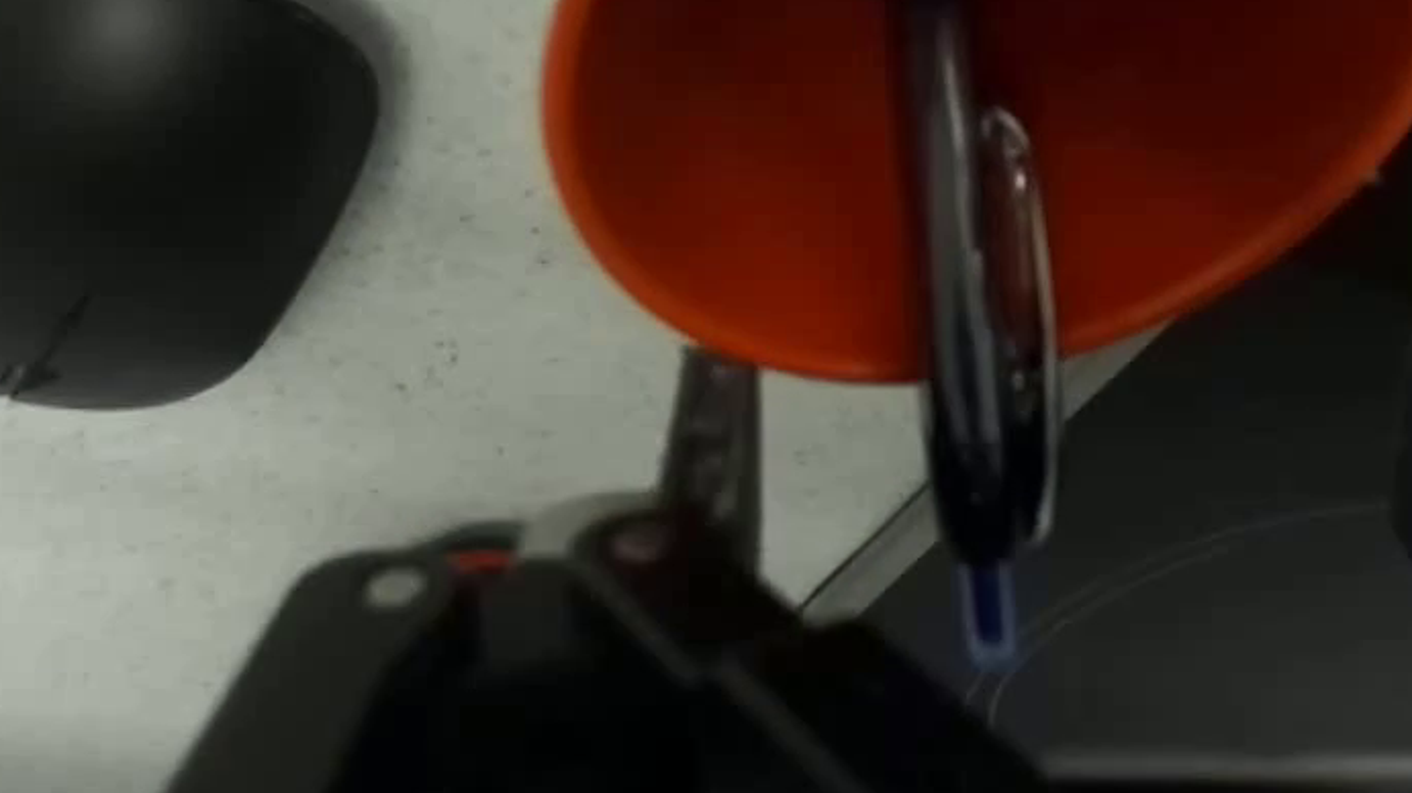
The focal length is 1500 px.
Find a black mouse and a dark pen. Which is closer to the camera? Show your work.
Black mouse: pixel (121, 172), depth: about 22.6 cm
Dark pen: pixel (959, 152), depth: about 15.6 cm
Depths: 15.6 < 22.6
Closer: dark pen
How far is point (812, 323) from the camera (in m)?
0.156
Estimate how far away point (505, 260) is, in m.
0.282
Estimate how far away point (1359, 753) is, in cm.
51.9
